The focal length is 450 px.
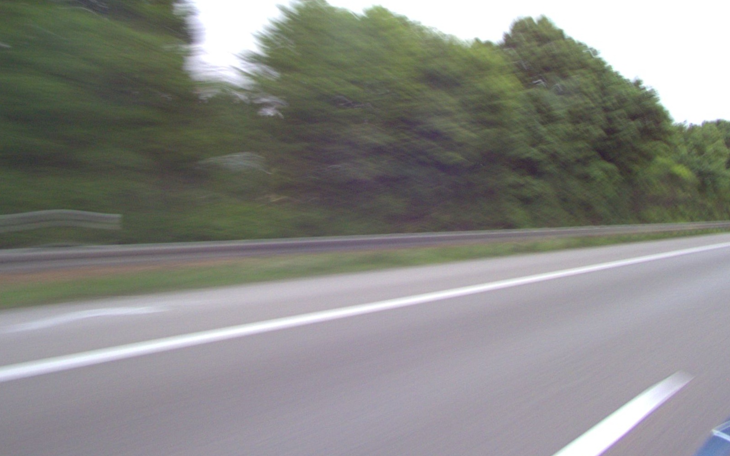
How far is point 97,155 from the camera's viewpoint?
1101cm

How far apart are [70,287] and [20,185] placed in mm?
2753

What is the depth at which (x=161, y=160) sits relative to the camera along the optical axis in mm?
13453

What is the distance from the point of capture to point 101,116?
11556 millimetres

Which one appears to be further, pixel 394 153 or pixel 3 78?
pixel 394 153

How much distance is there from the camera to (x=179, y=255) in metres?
8.27

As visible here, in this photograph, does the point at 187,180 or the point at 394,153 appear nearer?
the point at 187,180

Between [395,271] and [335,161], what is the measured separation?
251 inches

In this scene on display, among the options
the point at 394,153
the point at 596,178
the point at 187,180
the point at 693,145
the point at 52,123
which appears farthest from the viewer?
the point at 693,145

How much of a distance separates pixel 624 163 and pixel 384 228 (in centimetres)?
2260

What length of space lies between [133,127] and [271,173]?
13.5 feet

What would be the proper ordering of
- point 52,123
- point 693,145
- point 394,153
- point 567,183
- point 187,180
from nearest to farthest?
point 52,123
point 187,180
point 394,153
point 567,183
point 693,145

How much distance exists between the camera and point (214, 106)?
15.3 meters

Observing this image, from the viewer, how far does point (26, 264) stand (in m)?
6.80

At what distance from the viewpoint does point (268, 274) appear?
963cm

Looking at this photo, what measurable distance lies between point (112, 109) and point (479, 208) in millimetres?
15310

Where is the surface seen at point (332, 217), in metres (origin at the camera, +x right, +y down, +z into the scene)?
(-1.11, -0.34, 15.55)

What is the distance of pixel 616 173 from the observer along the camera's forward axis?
29.7 metres

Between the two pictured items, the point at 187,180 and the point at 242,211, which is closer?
the point at 242,211

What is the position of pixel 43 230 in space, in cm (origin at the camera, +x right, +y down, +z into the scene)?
(-742, 7, 1042)

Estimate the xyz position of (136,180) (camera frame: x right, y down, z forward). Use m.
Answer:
(-7.30, -1.45, 14.36)

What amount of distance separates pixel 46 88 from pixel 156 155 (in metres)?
3.37

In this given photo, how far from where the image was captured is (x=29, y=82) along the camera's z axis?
961cm
